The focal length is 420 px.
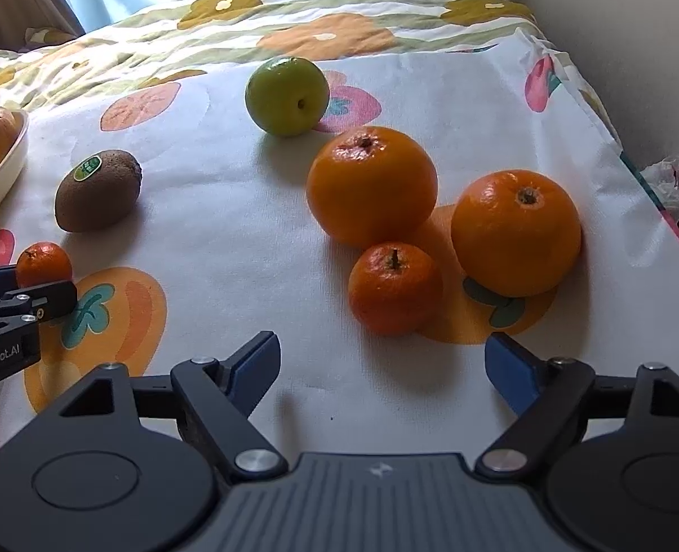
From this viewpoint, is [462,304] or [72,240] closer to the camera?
[462,304]

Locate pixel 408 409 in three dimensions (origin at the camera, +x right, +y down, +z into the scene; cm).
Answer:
(2.6, 5.2, 15.6)

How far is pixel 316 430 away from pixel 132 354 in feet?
0.315

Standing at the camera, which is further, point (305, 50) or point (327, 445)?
point (305, 50)

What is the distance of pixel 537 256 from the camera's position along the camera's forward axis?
153 millimetres

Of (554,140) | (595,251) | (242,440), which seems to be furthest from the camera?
(554,140)

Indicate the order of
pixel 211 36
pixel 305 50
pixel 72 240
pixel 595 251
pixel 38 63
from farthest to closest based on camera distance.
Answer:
pixel 38 63 → pixel 211 36 → pixel 305 50 → pixel 72 240 → pixel 595 251

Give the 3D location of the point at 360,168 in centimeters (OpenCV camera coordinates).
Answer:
(0.9, -4.5, 17.3)

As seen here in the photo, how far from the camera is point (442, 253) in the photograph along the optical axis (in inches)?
7.63

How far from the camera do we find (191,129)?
0.951 ft

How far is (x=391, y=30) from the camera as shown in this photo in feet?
2.532

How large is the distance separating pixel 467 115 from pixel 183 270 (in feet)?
0.679

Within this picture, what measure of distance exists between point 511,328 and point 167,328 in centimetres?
15.8

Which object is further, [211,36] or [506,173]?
[211,36]

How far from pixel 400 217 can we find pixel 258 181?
0.341 feet

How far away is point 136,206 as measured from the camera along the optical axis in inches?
9.61

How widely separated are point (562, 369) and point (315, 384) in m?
0.103

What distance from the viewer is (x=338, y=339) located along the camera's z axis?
0.583ft

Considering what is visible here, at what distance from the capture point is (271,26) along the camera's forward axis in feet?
2.780

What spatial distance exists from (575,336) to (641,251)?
4.6 cm

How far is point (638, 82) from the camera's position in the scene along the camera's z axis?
0.621 metres

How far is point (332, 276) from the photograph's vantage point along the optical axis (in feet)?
0.648

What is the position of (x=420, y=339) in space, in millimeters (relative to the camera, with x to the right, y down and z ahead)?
(33, 27, 173)
